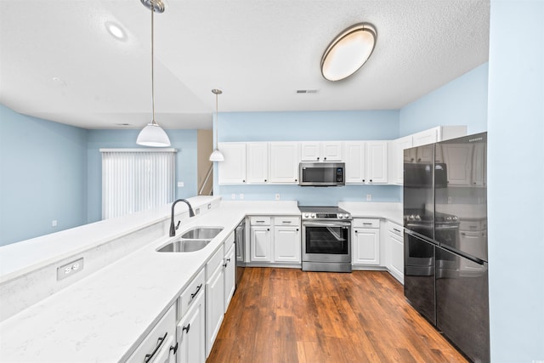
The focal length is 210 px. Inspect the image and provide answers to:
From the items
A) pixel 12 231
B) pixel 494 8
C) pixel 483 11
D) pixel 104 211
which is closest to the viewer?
pixel 494 8

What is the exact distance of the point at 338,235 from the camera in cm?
323

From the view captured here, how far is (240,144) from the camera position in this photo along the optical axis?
146 inches

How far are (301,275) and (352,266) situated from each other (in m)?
0.82

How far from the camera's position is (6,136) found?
389cm

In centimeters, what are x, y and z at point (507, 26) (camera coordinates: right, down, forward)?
(78, -52, 72)

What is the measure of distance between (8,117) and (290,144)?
16.9 ft

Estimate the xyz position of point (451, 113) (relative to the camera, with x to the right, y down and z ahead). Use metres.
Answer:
(2.26, -0.85, 2.70)

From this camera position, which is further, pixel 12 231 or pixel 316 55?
pixel 12 231

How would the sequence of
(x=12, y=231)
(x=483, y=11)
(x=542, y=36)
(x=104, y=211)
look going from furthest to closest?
(x=104, y=211) → (x=12, y=231) → (x=483, y=11) → (x=542, y=36)

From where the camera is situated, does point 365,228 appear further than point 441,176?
Yes

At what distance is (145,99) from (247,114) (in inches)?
66.8

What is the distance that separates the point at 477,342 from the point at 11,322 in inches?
106

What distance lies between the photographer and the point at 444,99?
9.18 feet

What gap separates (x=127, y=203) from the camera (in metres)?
5.31

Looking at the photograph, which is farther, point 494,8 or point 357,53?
point 357,53

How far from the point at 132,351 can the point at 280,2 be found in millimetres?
2043

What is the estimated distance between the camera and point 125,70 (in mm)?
2824

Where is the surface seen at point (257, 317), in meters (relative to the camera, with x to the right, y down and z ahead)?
(-0.14, 1.39, 2.19)

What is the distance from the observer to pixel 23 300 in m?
0.90

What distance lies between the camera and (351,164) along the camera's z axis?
141 inches

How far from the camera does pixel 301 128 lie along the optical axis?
3977 mm

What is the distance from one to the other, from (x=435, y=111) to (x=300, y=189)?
7.48 ft
